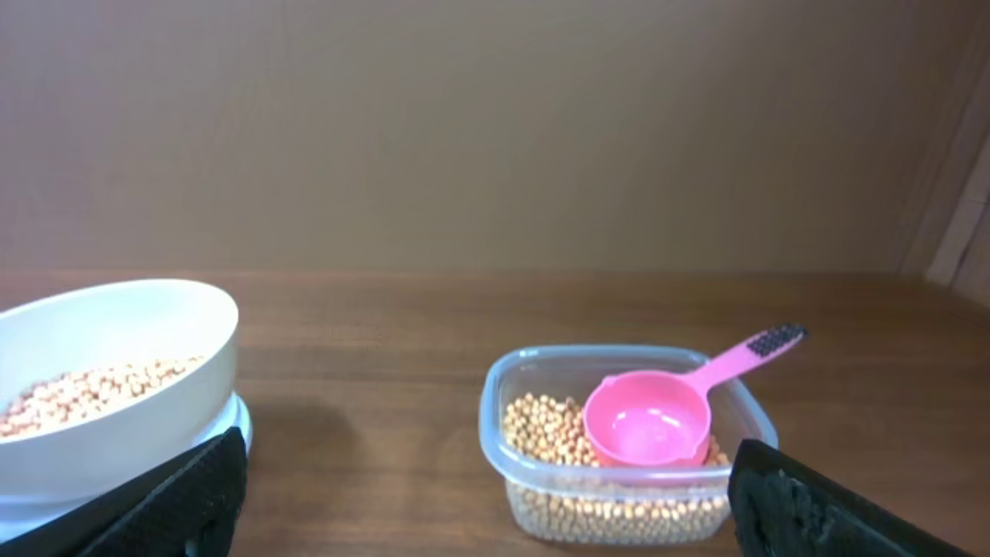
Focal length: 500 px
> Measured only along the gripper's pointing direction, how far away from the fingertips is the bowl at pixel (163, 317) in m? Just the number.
0.252
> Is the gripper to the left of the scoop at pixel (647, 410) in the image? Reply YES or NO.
YES
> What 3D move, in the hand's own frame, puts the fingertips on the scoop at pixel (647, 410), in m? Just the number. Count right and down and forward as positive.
(0.103, 0.146, 0.193)
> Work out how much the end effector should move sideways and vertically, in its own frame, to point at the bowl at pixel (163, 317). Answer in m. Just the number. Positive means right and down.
(-0.246, 0.110)
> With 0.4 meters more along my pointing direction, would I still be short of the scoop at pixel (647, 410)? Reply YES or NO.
NO
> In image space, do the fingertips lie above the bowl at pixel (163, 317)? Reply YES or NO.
NO
